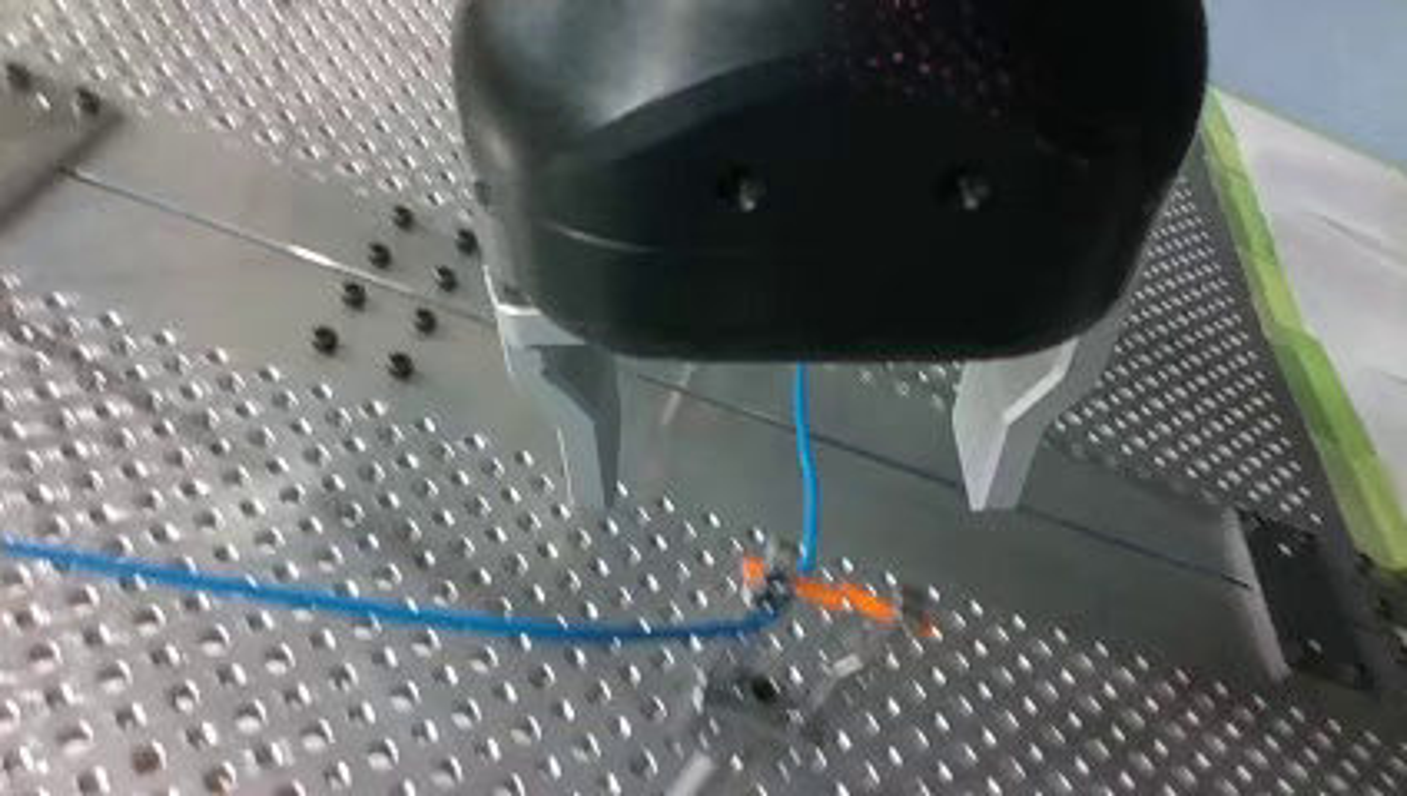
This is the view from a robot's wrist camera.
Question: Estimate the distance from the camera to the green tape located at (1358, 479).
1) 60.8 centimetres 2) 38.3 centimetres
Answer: 1)

